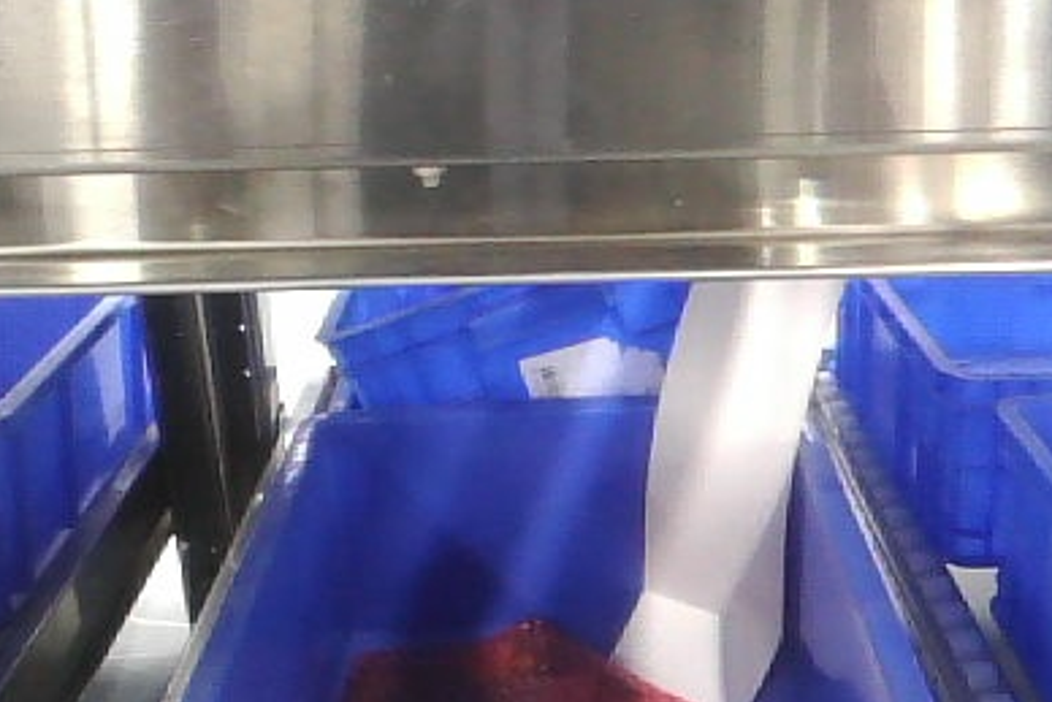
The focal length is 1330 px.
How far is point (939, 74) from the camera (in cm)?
31.3
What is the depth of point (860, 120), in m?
0.315
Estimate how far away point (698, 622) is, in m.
0.930
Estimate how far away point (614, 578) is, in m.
0.954
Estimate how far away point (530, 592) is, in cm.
95.6
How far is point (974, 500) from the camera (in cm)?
103.0
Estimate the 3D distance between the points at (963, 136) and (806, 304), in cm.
58.5
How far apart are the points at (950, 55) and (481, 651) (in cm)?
70.3
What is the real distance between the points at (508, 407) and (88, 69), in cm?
67.3
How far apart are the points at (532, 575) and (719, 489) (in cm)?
15.6
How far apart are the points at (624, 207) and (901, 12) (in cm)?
8.8
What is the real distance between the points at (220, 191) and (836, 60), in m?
0.159
